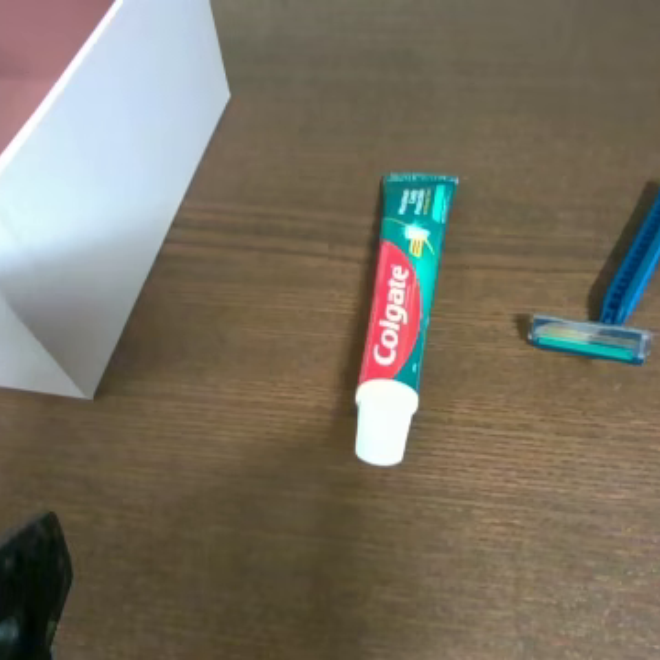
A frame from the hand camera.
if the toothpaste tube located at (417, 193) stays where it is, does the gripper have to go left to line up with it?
no
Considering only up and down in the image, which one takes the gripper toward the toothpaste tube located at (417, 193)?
up
